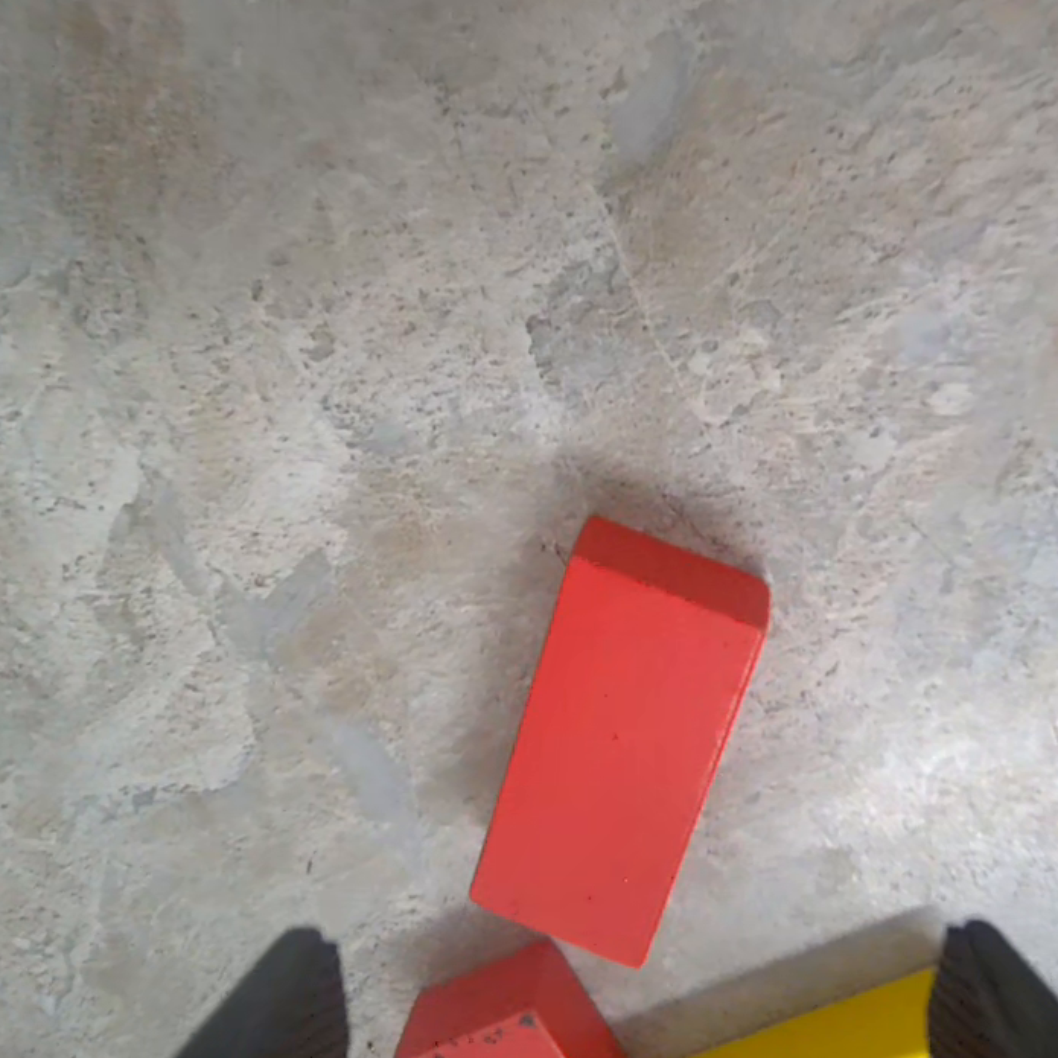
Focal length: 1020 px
how long is the red block located at x=659, y=617 actually, not in the image
Answer in centimetres. Format: JSON
=> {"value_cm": 6.0}
How wide is the red block located at x=659, y=617, so I know how far to open the claw? Answer in centimetres. Format: JSON
=> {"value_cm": 2.8}
